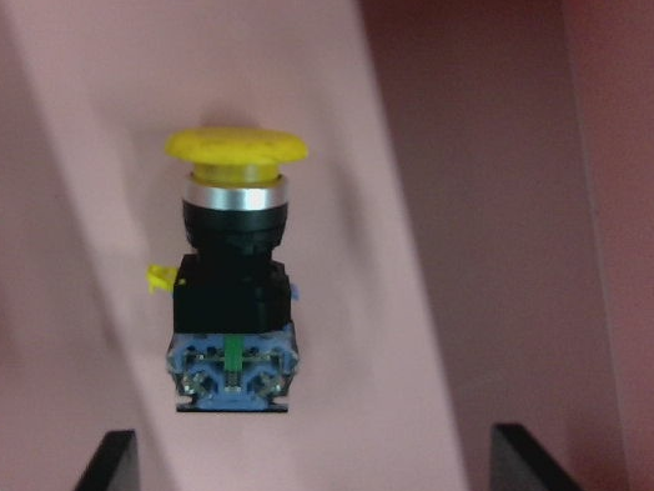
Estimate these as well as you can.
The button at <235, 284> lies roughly 4.8 cm from the fingertips.
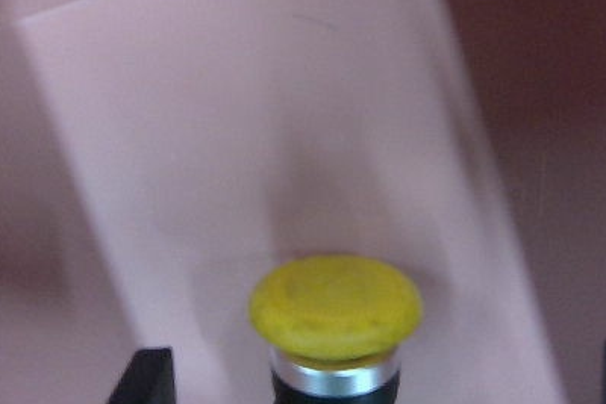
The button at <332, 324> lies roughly 2.5 cm from the fingertips.
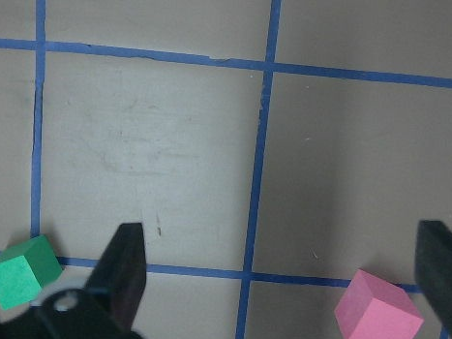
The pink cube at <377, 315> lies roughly 36.3 cm from the fingertips.
